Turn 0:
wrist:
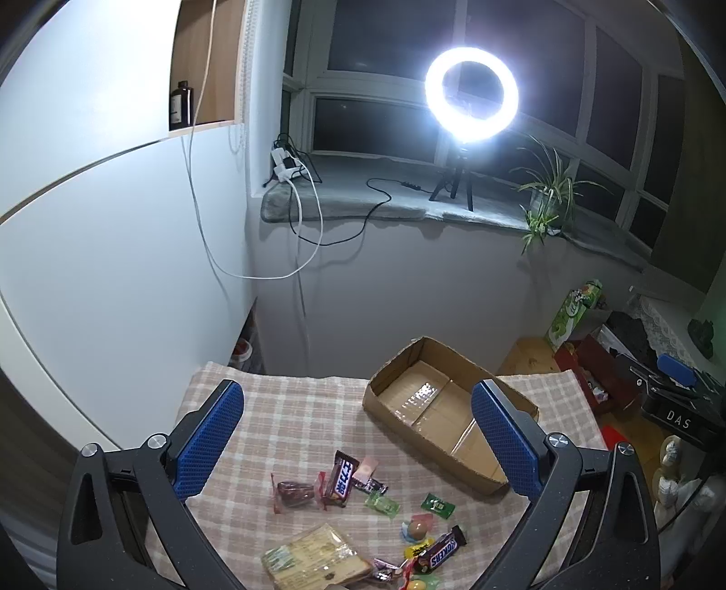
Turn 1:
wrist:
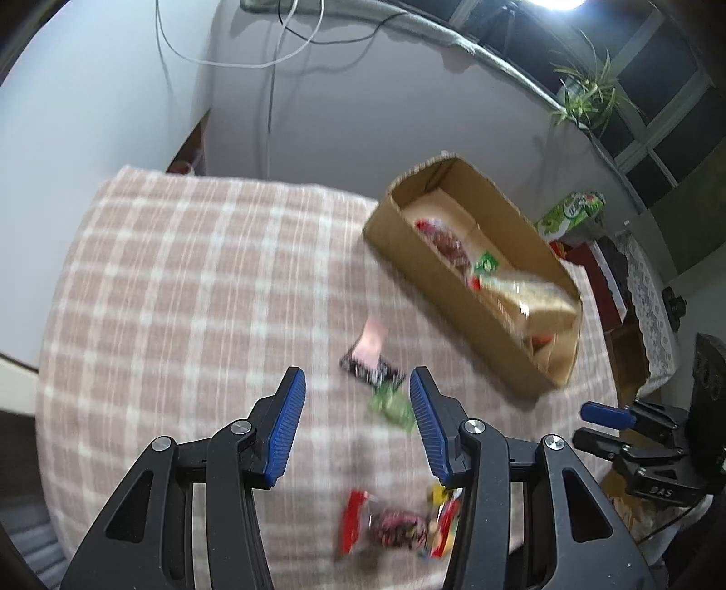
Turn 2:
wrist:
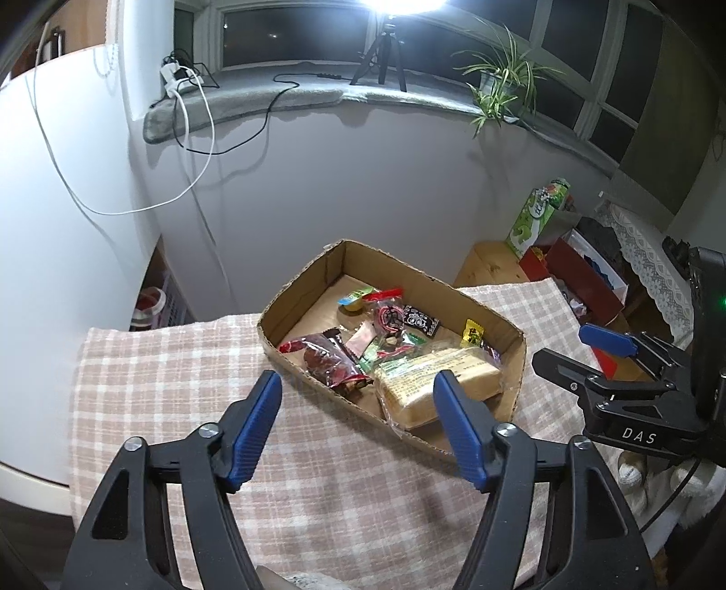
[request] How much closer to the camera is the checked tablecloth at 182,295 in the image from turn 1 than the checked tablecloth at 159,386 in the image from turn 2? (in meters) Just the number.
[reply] 0.061
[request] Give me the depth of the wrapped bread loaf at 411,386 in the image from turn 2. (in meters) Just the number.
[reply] 0.222
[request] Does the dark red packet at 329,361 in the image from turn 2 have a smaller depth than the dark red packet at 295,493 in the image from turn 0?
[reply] Yep
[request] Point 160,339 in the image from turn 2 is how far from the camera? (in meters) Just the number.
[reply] 0.285
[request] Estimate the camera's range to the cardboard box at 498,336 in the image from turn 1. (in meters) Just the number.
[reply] 0.219
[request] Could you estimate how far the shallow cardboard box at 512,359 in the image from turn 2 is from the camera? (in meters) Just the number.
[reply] 0.289
